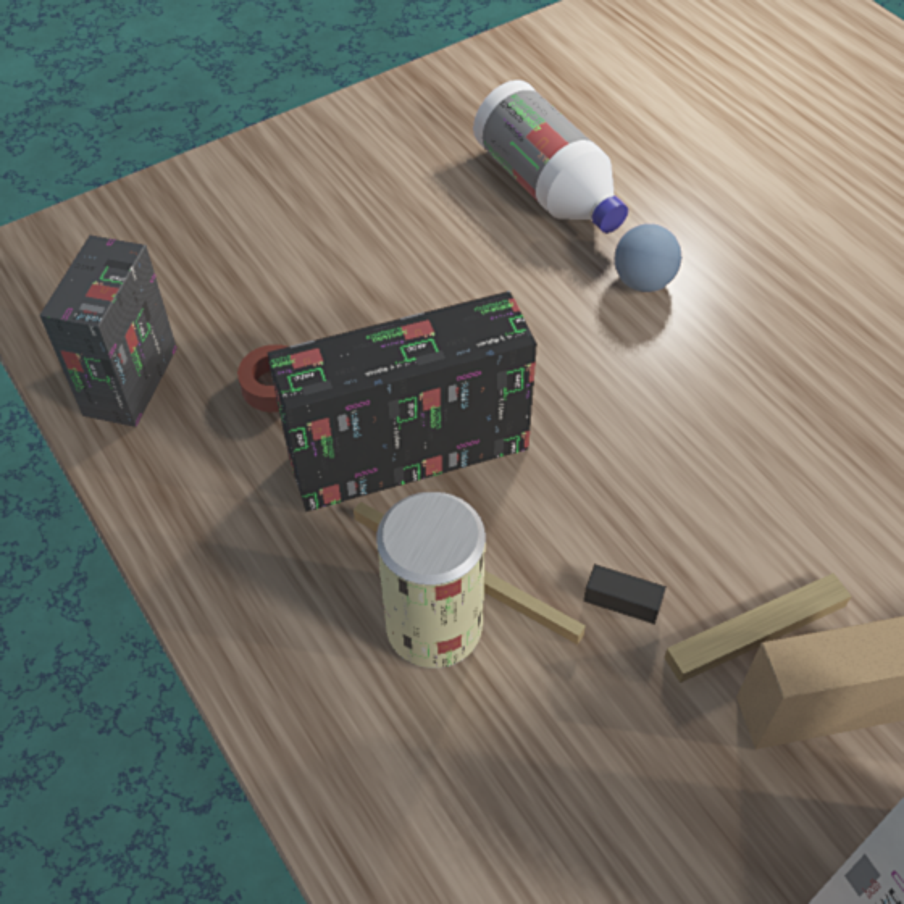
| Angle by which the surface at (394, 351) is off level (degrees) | 0 |
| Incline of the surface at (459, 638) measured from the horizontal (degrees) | 90 |
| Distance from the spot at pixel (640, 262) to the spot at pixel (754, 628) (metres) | 0.323 |
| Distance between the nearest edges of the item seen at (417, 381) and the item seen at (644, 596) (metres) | 0.120 |
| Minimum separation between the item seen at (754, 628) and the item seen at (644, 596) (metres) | 0.024 |
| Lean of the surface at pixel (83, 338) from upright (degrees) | 0 |
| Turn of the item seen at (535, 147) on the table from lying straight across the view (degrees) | 57 |
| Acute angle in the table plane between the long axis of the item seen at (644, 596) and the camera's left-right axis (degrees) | 21 |
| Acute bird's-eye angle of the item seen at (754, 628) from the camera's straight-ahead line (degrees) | 65 |
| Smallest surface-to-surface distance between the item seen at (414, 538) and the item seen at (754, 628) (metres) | 0.125 |
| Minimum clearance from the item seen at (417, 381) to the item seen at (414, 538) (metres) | 0.087 |
